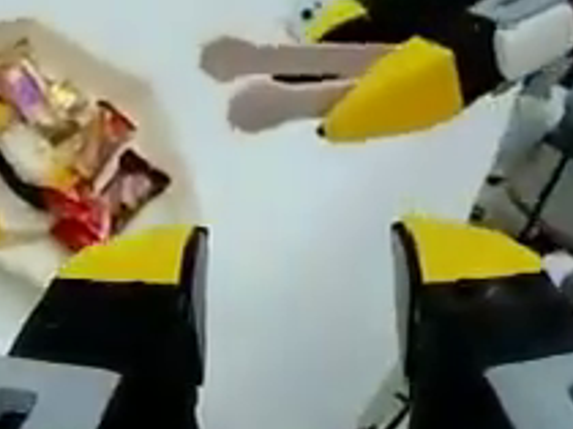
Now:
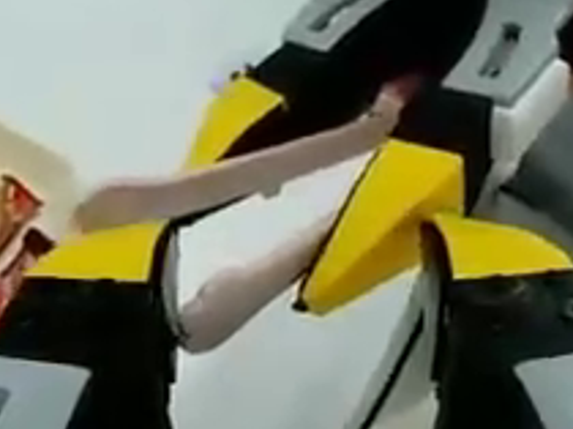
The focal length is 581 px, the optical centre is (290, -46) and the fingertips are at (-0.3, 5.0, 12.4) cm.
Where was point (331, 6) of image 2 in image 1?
out of view
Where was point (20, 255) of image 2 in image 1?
[117, 174]
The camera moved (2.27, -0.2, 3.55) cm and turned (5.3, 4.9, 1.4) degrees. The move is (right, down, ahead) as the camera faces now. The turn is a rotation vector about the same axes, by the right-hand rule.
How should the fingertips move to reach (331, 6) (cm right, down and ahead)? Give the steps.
Match in image 1: out of view, so can't triangulate
Depth by eye ~ 20.2 cm
Right of the camera = (x - centre x) * depth / focal length = (331 - 290) * 20.2 / 581 = 1.4 cm
Down from the camera = (y - centre y) * depth / focal length = (6 - (-46)) * 20.2 / 581 = 1.8 cm
Offset = (right, down, depth) - fingertips = (1.4, 1.8, 20.2) - (-0.3, 5.0, 12.4) = (1.7, -3.2, 7.8) cm
Would closing now pinch that exact spot? no
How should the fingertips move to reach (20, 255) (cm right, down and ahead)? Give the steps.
Match in image 1: (117, 174)
Lens distortion: too large to triangulate
Depth by eye ~ 28.1 cm
Right of the camera ~ -15.9 cm
Down from the camera ~ 17.6 cm
Offset = (right, down, depth) - fingertips = (-15.9, 17.6, 28.1) - (-0.3, 5.0, 12.4) = (-15.6, 12.6, 15.7) cm
Would closing now pinch that exact spot? no
